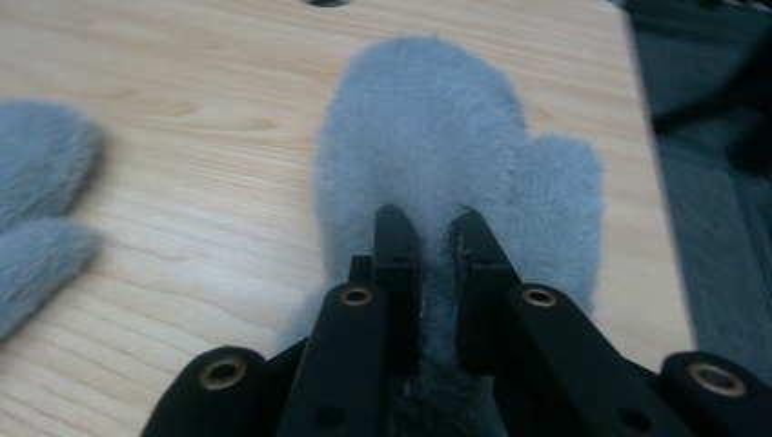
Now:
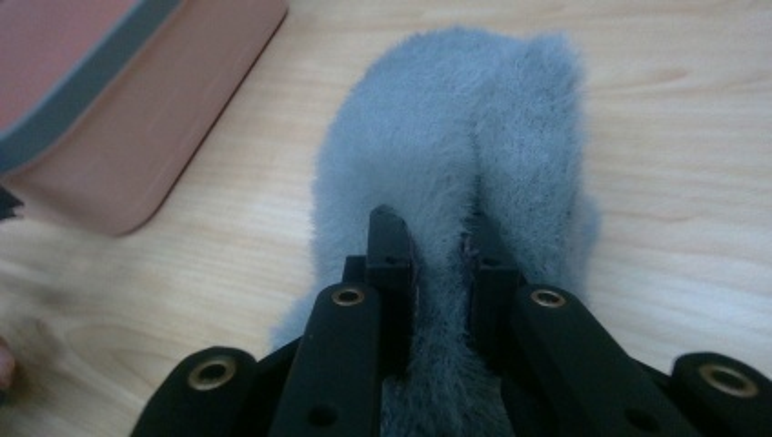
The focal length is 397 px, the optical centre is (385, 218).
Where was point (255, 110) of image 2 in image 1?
out of view
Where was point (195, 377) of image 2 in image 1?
on the gripper
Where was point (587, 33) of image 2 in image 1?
[224, 75]
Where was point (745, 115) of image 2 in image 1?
[294, 170]
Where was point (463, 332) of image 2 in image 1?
on the gripper
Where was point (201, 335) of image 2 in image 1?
out of view
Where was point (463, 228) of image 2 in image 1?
moved
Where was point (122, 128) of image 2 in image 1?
out of view
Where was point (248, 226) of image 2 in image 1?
out of view
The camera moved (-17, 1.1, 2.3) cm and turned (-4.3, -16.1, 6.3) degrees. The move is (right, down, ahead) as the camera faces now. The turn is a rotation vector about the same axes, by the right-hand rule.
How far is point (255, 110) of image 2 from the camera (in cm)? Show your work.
Match in image 1: out of view, so can't triangulate
Estimated depth ≈ 28.7 cm
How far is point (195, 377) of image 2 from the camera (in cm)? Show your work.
Match in image 1: it moves with the camera, so can't triangulate
Estimated depth ≈ 5.6 cm
